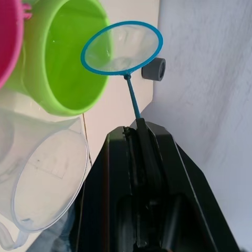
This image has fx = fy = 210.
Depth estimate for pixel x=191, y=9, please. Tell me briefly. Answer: Pixel x=191, y=9 appears at a camera distance of 538 millimetres.
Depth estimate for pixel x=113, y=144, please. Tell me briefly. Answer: Pixel x=113, y=144 appears at a camera distance of 71 millimetres.
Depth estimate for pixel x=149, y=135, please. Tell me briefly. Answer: Pixel x=149, y=135 appears at a camera distance of 76 millimetres.
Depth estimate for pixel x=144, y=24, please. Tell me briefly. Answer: Pixel x=144, y=24 appears at a camera distance of 187 millimetres.
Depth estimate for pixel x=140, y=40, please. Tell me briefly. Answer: Pixel x=140, y=40 appears at a camera distance of 184 millimetres.
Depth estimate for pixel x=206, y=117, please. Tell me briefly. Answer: Pixel x=206, y=117 appears at a camera distance of 711 millimetres.
